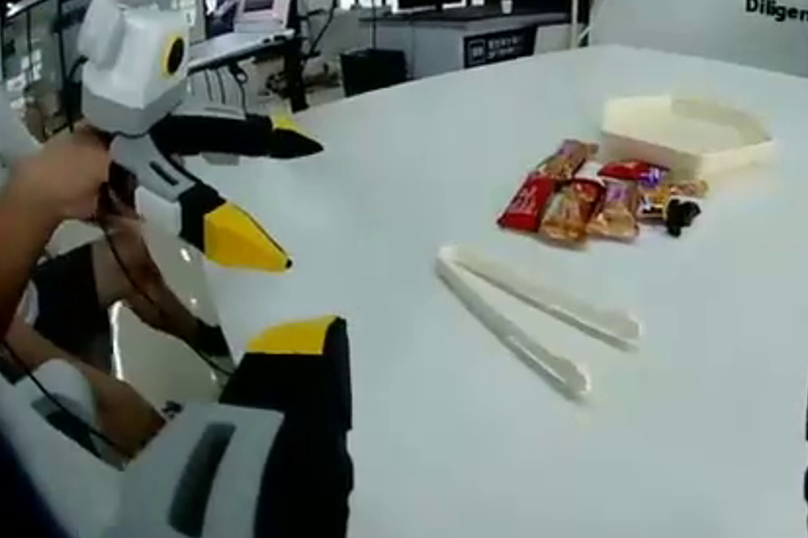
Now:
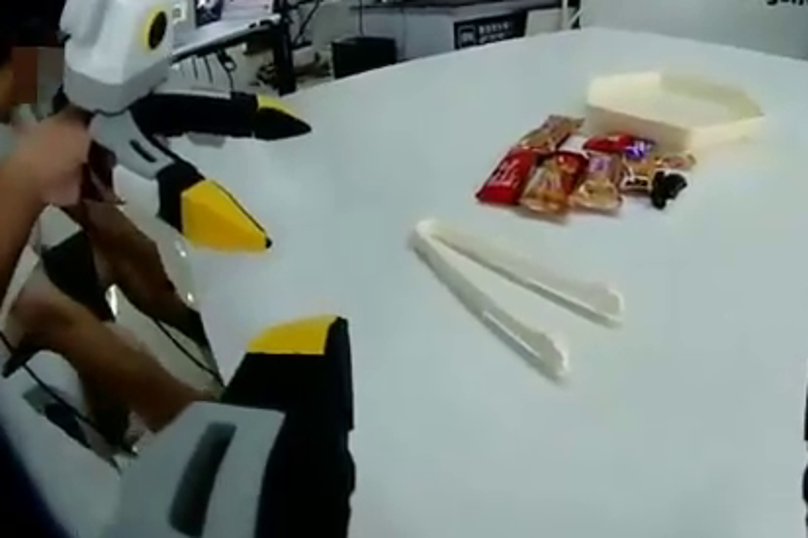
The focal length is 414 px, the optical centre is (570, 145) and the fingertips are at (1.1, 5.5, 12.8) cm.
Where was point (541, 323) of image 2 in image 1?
[565, 349]
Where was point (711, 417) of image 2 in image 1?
[722, 434]
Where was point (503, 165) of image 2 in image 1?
[523, 192]
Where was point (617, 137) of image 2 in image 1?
[632, 164]
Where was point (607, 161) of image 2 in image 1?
[624, 189]
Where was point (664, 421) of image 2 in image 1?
[679, 439]
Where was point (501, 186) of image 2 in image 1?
[522, 214]
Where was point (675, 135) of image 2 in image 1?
[688, 162]
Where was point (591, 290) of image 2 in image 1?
[612, 317]
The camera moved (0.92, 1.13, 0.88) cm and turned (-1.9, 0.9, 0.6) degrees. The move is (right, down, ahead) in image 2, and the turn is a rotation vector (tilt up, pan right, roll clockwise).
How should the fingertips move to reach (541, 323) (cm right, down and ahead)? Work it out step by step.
In image 1: (565, 349)
Lens distortion: large, but it mostly cancels out here
Corrected for the turn = (565, 349) rotated by (1.9, -0.9, -0.6) degrees = (561, 332)
Shift in x = 561 - 541 = 20 px
Pixels from centre = 561 - 570 = -9 px
Depth = (focal length * move right - pixels from centre * move ahead) / shift = (414 * 0.92 - (-9) * 0.88) / 20 = (380.88 - (-7.92)) / 20 = 388.8 / 20 = 19.4 cm
Right of the camera ~ -1.4 cm
Down from the camera ~ 9.0 cm
Offset = (right, down, depth) - fingertips = (-1.4, 9.0, 19.4) - (1.1, 5.5, 12.8) = (-2.5, 3.5, 6.6) cm
Would closing now pinch that exact spot? no
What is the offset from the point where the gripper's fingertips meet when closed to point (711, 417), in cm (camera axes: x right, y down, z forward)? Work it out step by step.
In image 1: (722, 434)
Lens distortion: too large to triangulate
Estimated depth ~ 14.0 cm
Right of the camera ~ 6.0 cm
Down from the camera ~ 11.6 cm
Offset = (right, down, depth) - fingertips = (6.0, 11.6, 14.0) - (1.1, 5.5, 12.8) = (4.9, 6.1, 1.2) cm
Would closing now pinch that exact spot? no
